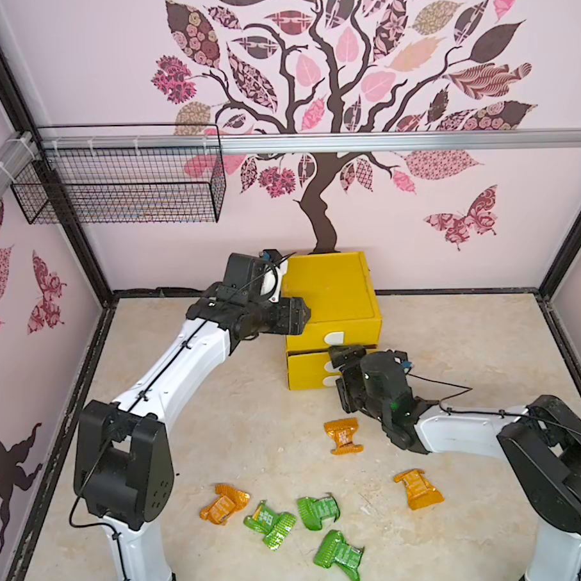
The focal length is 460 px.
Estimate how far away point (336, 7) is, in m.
0.795
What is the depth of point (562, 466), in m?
0.502
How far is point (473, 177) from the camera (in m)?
1.031
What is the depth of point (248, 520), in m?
0.855
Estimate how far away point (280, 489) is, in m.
0.906
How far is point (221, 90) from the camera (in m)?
0.902
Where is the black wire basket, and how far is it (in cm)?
(73, 175), 107.0 cm
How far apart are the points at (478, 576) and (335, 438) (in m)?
0.348
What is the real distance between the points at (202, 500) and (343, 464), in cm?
28.1
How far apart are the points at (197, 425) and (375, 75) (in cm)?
78.6
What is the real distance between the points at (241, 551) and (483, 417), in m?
0.505
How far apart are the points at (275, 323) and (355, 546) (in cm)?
41.7
